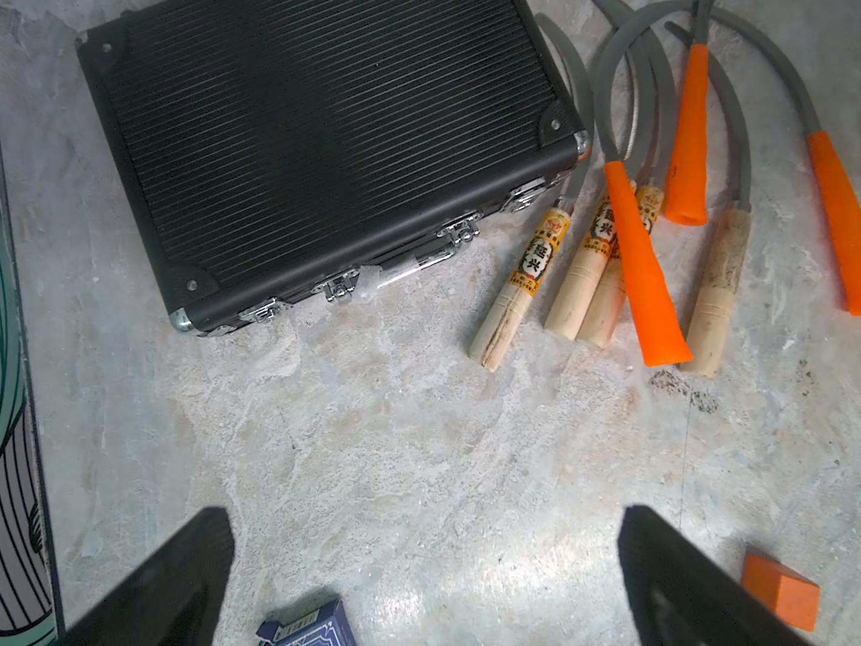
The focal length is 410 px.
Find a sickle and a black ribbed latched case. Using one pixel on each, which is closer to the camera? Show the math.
Sickle: pixel (688, 167), depth ≈ 32.4 cm
Black ribbed latched case: pixel (332, 104), depth ≈ 27.2 cm
Comparison: 27.2 < 32.4
Closer: black ribbed latched case
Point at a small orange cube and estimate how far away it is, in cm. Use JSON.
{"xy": [780, 589], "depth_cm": 27.9}
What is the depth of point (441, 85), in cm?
27.5
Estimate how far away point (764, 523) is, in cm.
31.2
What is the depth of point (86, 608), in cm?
29.1
